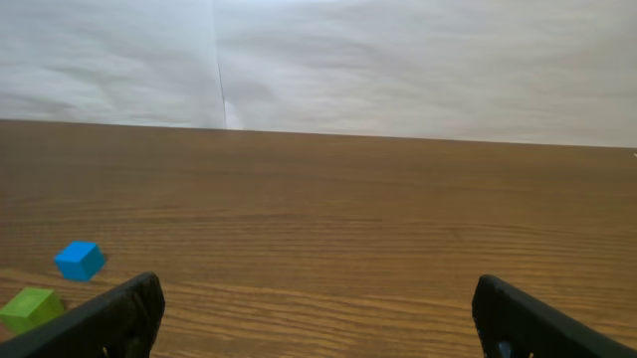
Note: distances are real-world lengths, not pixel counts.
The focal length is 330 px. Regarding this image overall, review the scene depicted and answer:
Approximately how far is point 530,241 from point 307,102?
1.354 ft

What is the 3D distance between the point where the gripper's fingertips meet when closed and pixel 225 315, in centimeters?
22.2

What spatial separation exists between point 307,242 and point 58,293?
0.803 feet

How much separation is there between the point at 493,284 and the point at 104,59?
725 millimetres

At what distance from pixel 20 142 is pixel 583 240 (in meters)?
0.89

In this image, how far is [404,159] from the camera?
0.55 m

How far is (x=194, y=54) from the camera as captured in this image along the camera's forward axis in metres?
0.58

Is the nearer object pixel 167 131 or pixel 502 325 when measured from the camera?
pixel 502 325

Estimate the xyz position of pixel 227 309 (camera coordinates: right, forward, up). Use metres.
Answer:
(-0.080, 0.292, -0.114)

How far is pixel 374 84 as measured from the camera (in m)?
0.57

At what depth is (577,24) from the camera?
1.627ft

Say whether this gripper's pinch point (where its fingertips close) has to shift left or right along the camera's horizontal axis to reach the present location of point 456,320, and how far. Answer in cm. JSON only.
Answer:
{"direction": "right", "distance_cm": 12.3}

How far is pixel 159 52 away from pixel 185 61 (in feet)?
0.16

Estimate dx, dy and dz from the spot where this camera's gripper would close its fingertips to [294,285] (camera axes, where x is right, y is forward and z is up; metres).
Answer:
(-0.022, 0.217, -0.070)

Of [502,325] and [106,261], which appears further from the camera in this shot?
[106,261]

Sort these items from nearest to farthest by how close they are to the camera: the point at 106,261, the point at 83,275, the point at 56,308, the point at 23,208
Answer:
1. the point at 56,308
2. the point at 83,275
3. the point at 106,261
4. the point at 23,208

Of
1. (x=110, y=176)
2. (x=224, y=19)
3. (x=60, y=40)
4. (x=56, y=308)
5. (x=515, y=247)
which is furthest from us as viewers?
(x=60, y=40)

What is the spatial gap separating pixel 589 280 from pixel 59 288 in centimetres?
52.3

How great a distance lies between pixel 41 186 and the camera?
463 millimetres

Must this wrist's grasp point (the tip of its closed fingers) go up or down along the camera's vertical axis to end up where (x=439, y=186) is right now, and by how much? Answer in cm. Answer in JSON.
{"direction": "up", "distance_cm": 2.5}

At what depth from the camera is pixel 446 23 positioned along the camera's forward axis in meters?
0.51

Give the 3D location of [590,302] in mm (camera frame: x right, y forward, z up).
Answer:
(258, 305, -114)

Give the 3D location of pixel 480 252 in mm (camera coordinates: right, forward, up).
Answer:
(182, 362, -78)

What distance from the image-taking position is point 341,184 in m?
0.48

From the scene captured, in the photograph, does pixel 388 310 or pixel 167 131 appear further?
pixel 167 131

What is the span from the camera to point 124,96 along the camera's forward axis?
636 mm

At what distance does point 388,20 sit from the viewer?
0.52 metres
